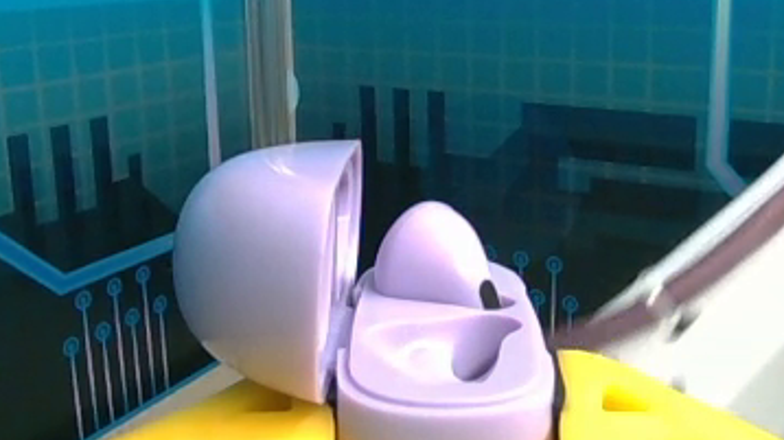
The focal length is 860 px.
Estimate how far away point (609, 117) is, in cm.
81.5
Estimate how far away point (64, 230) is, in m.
0.78
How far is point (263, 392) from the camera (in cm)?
7.8
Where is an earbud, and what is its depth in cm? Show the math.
Pixel: (432, 259)
Opposite edges: (380, 245), (485, 259)
Apparent span = √((485 − 380)² + (259 − 245)²) = 106 px
Real span ≈ 1.1 cm
Depth = focal length × real span ÷ apparent span = 860 × 1.1 ÷ 106 = 8.9 cm
